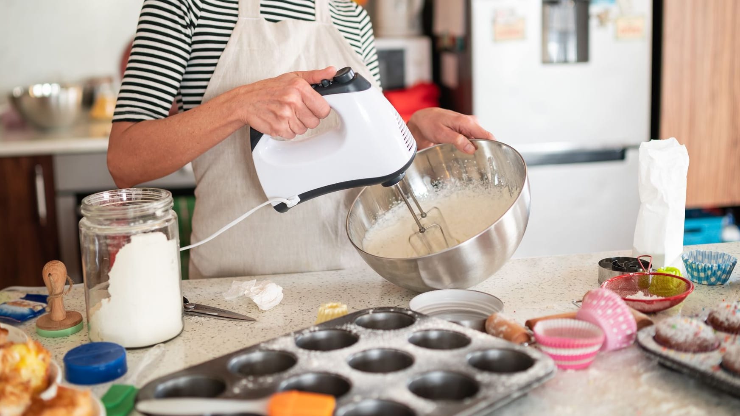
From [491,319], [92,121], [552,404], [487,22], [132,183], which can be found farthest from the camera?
[92,121]

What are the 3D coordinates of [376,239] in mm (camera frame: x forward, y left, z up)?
(1164, -12, -55)

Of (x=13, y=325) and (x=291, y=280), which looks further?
(x=291, y=280)

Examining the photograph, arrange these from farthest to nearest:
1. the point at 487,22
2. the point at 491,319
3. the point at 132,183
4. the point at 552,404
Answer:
the point at 487,22 → the point at 132,183 → the point at 491,319 → the point at 552,404

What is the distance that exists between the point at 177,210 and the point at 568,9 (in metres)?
1.48

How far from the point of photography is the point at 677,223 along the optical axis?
107 cm

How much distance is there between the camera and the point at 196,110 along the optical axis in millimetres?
1102

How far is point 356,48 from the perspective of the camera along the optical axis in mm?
1419

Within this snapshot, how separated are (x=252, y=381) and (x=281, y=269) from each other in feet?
2.16

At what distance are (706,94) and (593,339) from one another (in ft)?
6.58

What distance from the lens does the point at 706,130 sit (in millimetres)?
2477

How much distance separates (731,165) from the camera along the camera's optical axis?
2.53 meters

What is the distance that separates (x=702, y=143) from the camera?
2484mm

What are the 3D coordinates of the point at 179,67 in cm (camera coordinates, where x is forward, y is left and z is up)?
(118, 33, 25)

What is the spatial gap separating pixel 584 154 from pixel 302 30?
1456mm

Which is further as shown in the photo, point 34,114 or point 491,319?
point 34,114

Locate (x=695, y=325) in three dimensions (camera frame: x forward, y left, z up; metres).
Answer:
(0.78, -0.38, -0.14)

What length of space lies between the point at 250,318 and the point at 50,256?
171 cm

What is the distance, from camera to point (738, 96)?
2.46 meters

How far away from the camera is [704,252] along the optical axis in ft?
3.67

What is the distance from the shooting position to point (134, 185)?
1.23m

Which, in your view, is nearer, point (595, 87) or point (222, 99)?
point (222, 99)

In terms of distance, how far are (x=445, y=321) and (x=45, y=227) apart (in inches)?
77.0
